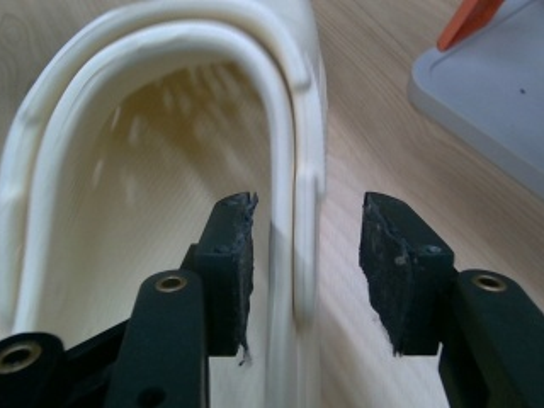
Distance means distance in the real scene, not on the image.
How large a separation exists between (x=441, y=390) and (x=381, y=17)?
21.9 cm

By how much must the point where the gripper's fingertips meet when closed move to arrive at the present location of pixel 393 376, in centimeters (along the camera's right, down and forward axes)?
(3.4, 5.7, 2.2)

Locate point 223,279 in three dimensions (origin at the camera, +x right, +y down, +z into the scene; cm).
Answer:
(-1.0, 1.5, 7.4)

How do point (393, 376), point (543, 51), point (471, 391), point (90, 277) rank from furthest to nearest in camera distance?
point (543, 51)
point (90, 277)
point (393, 376)
point (471, 391)

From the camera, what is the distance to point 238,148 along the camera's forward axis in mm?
198

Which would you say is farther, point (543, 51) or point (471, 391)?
point (543, 51)

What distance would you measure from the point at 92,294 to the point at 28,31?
23.2cm

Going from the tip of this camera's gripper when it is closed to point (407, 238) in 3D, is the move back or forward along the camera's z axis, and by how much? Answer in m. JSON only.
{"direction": "back", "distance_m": 0.035}

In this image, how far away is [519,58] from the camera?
0.197 meters

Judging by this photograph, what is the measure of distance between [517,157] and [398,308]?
0.128 metres

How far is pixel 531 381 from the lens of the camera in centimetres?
4.7

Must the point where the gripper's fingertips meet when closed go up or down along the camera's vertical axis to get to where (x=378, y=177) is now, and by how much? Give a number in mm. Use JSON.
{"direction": "up", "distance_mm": 19}

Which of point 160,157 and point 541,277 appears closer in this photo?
point 541,277

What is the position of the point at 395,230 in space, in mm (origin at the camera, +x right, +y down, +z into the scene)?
(28, 6, 82)

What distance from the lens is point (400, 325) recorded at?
7.8cm

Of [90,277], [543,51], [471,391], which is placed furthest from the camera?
[543,51]

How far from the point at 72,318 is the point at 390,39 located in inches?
9.10

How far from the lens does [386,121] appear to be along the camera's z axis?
0.640ft

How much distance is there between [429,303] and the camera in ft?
0.244

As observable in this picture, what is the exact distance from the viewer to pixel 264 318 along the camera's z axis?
0.151 meters

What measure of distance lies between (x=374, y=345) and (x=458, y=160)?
9.9cm

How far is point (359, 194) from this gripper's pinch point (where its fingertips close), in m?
0.071

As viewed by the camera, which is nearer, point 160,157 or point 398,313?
point 398,313

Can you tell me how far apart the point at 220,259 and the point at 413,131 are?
152 millimetres

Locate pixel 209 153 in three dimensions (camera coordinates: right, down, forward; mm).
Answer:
(-33, -27, 198)

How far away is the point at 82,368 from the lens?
0.062 m

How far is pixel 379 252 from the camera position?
0.294 feet
